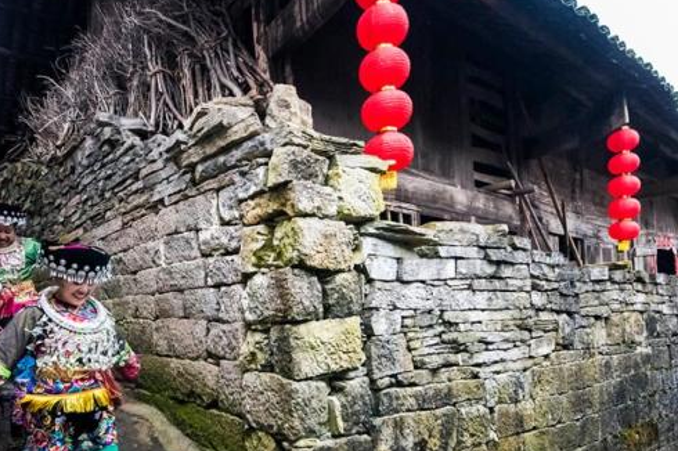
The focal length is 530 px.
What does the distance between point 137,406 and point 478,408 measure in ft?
8.96

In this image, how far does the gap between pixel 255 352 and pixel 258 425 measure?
456 millimetres

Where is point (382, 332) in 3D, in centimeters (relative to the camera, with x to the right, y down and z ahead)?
(26, 72, 345)

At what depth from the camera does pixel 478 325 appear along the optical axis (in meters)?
4.11

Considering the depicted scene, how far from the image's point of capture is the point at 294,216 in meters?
3.07

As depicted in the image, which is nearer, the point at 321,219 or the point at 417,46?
the point at 321,219

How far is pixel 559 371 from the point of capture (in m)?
4.82

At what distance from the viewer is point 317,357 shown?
9.88ft

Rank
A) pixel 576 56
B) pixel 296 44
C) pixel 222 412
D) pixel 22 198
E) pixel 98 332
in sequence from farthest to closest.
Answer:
1. pixel 22 198
2. pixel 576 56
3. pixel 296 44
4. pixel 222 412
5. pixel 98 332

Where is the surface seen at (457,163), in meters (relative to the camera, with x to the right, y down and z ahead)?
(1.47, -0.73, 7.45)

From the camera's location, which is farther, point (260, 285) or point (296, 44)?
point (296, 44)

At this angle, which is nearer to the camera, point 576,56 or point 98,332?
point 98,332

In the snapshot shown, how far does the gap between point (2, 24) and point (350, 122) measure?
5.40m

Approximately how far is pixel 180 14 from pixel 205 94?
3.29 feet

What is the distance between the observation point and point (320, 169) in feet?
10.8

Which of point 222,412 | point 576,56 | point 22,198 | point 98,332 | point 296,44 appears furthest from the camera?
point 22,198

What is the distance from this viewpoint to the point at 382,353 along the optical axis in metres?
3.41

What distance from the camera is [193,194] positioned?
3.81 m

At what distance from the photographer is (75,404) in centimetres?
251

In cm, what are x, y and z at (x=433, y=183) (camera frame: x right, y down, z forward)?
(110, -46, 695)

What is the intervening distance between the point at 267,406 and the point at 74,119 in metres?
5.66

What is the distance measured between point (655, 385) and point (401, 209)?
11.2 feet

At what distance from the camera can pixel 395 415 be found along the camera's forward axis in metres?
3.40
